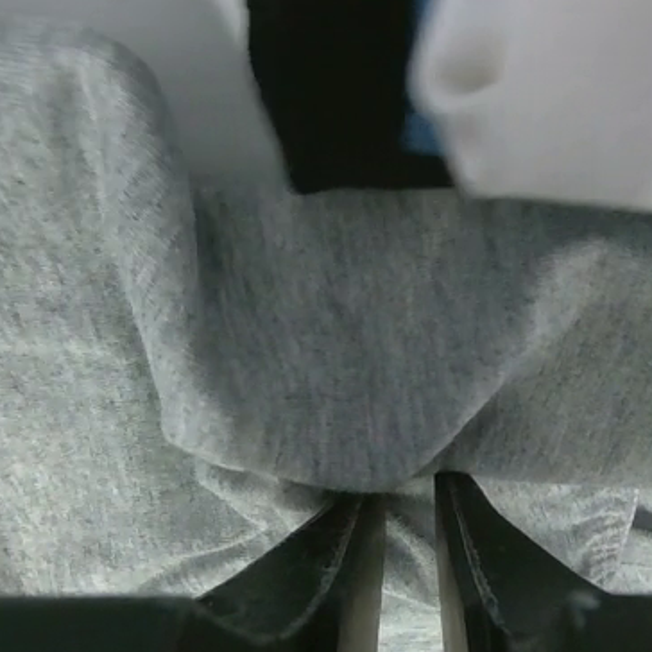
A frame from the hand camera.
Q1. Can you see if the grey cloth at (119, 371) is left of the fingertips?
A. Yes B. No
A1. A

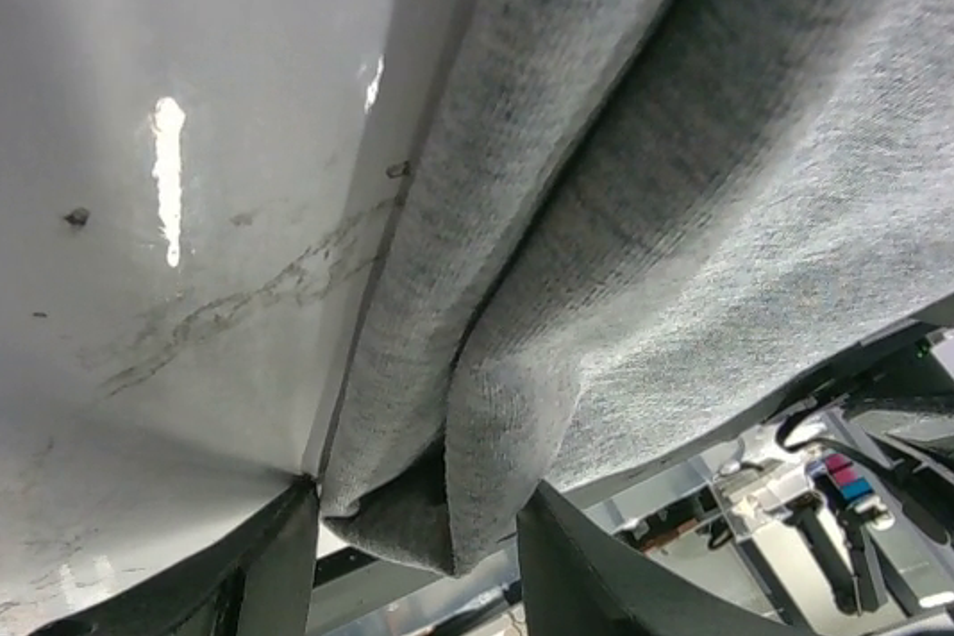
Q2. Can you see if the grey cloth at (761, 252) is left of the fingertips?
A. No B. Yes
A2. A

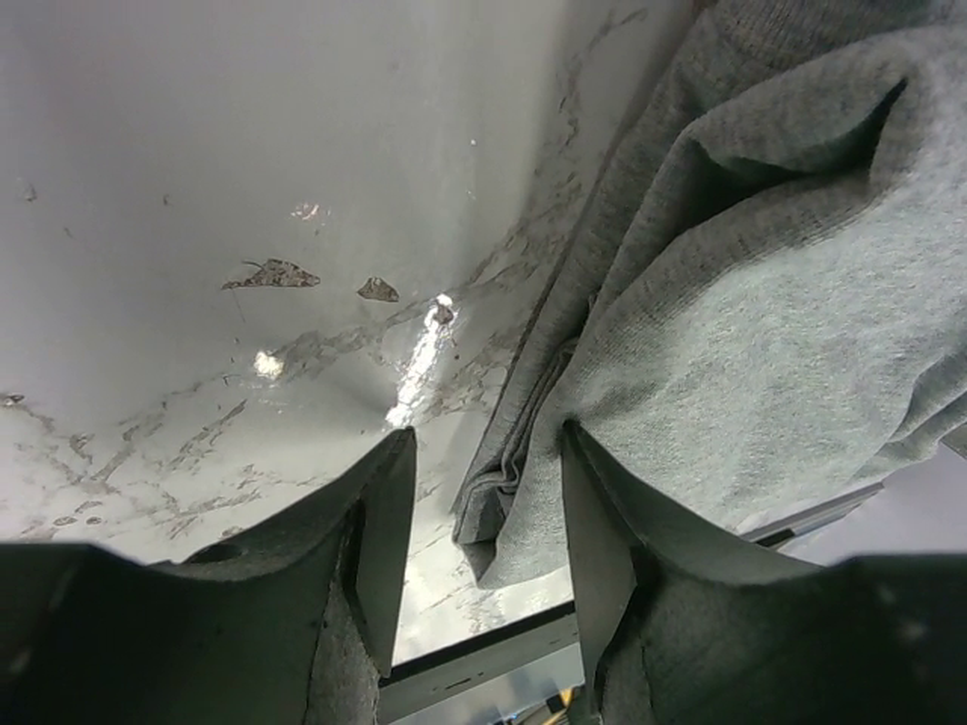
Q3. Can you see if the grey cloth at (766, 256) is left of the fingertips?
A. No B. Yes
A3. A

